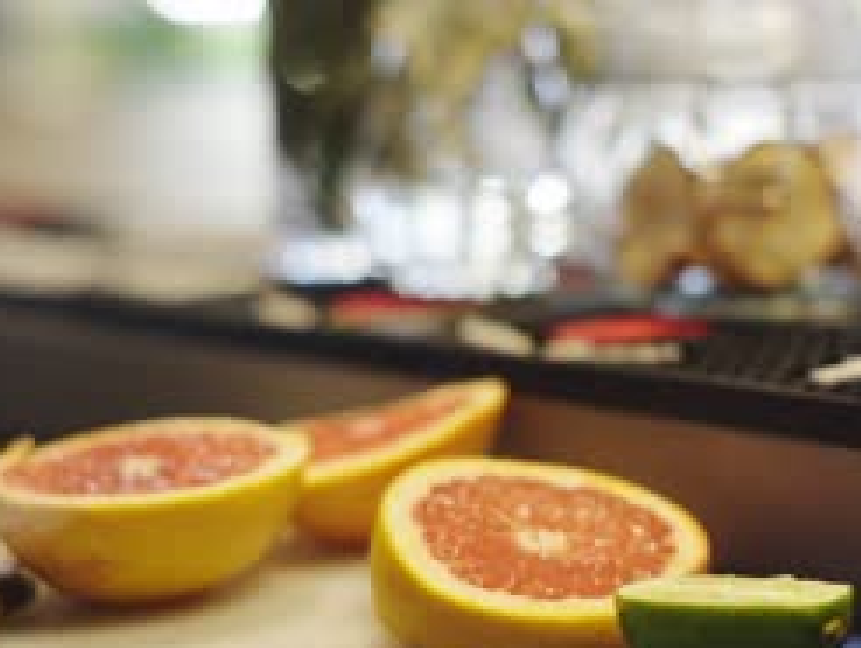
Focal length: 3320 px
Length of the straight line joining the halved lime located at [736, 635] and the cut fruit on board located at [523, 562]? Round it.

About 10 cm.

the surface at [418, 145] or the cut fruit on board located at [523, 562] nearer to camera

The cut fruit on board located at [523, 562].

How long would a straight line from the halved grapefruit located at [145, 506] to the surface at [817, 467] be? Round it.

About 20 cm.

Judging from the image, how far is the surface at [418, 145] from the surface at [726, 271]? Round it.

About 18 cm.

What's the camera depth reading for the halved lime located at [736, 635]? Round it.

About 88 cm.

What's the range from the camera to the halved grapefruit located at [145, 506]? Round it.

About 97 cm.

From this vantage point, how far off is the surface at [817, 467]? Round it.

About 100 cm.

